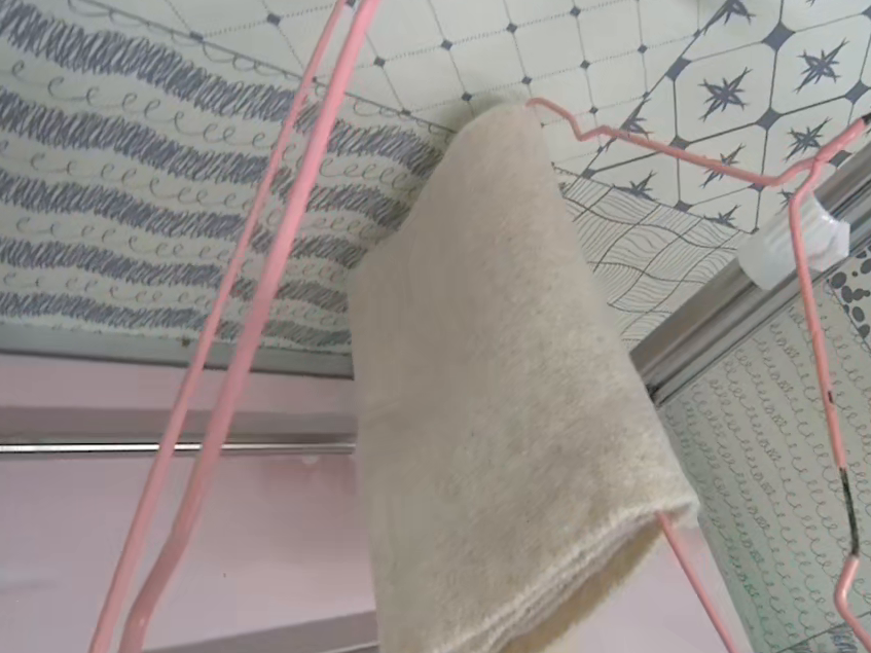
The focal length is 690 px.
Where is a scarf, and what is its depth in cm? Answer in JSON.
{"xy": [497, 400], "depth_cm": 37.3}
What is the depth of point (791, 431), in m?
0.848
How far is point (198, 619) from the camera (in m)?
0.465
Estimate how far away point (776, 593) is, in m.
0.837
